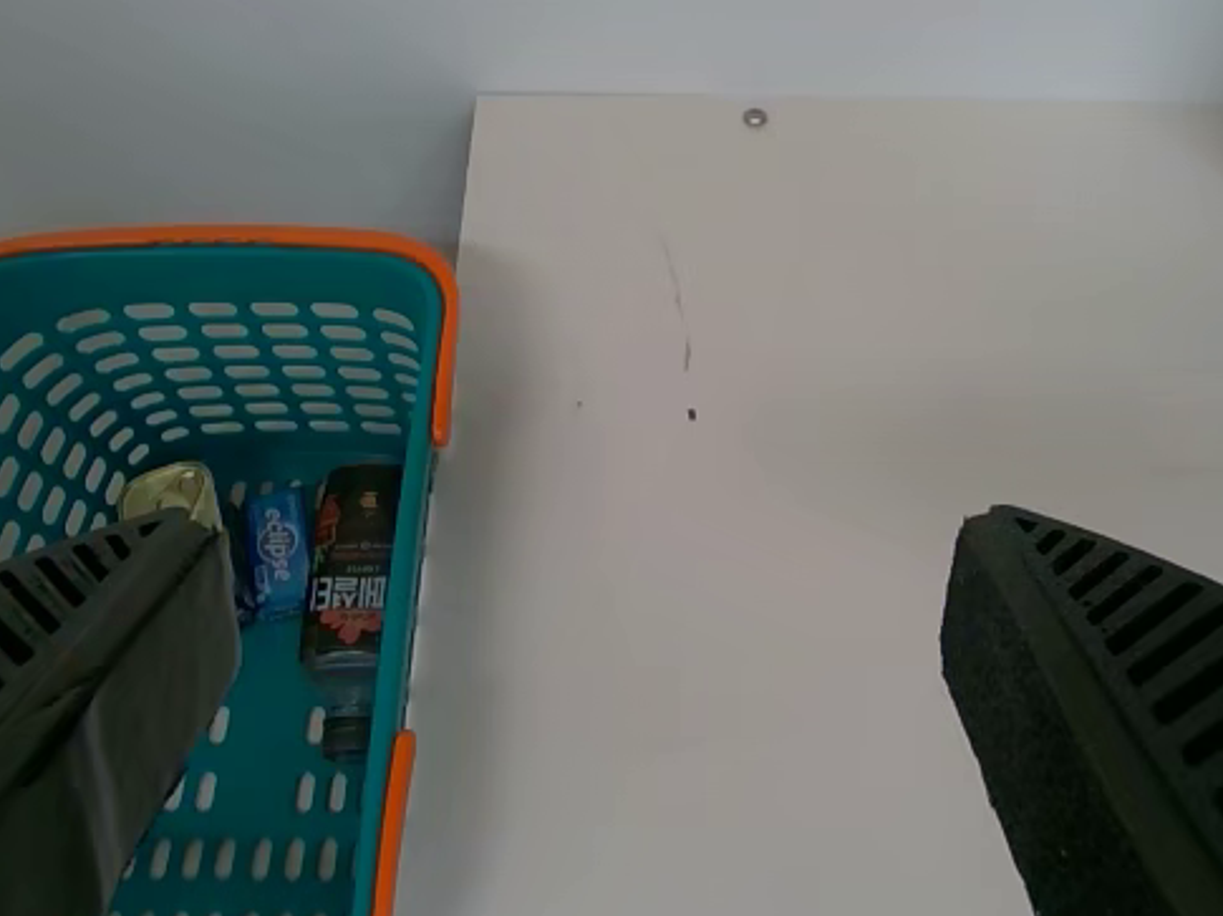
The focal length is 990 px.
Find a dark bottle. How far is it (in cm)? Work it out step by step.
Location: (341, 639)
Edge pixels: (329, 755), (362, 464)
Apparent span = √((362 − 329)² + (755 − 464)²) = 293 px
True span ≈ 16.3 cm
Depth = focal length × true span / apparent span = 990 × 16.3 / 293 = 55.1 cm
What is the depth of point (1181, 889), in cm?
6.7
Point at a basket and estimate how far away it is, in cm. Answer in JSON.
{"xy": [39, 369], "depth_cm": 52.5}
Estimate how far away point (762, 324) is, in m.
0.531
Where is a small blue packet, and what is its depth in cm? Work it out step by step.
Location: (273, 516)
Edge pixels: (274, 494), (282, 617)
Apparent span = √((282 − 274)² + (617 − 494)²) = 123 px
True span ≈ 7.8 cm
Depth = focal length × true span / apparent span = 990 × 7.8 / 123 = 62.8 cm
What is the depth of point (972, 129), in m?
0.594
